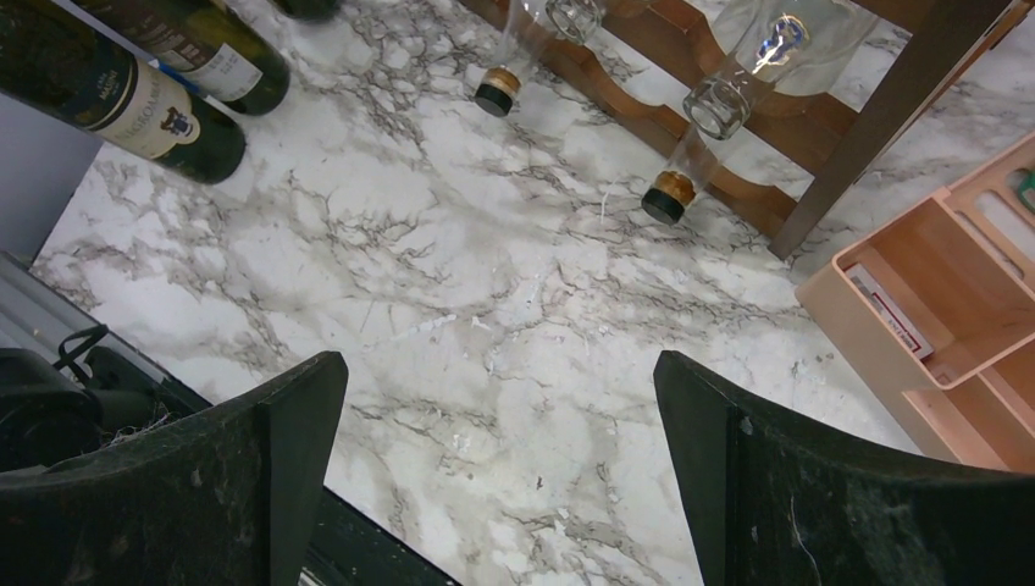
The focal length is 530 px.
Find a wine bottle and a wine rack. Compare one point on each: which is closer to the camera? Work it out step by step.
Wine bottle: at (70, 72), depth ≈ 36.7 cm
Wine rack: at (831, 137), depth ≈ 23.5 cm
Depths: 23.5 < 36.7
Closer: wine rack
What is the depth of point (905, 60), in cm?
16.6
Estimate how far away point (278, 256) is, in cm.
48.1
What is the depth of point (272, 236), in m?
0.488
